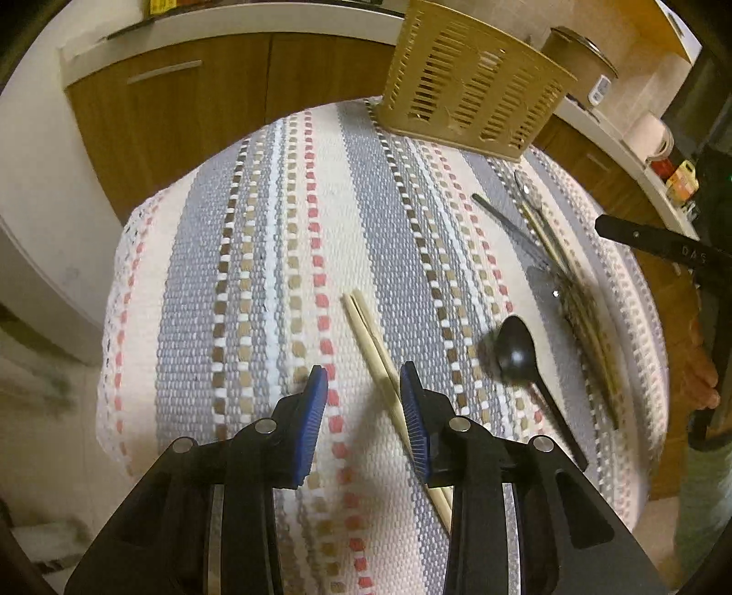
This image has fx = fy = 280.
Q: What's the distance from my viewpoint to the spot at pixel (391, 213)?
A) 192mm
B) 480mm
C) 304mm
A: A) 192mm
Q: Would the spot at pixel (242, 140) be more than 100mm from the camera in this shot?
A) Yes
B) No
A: A) Yes
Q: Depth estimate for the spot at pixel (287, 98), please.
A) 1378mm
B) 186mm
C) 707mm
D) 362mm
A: D) 362mm
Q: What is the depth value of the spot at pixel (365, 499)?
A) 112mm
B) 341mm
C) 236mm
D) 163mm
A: A) 112mm
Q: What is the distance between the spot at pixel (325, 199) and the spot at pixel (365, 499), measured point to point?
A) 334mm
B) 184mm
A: B) 184mm
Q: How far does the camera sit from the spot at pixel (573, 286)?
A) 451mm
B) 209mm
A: B) 209mm
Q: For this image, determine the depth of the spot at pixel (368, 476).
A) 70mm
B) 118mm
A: B) 118mm
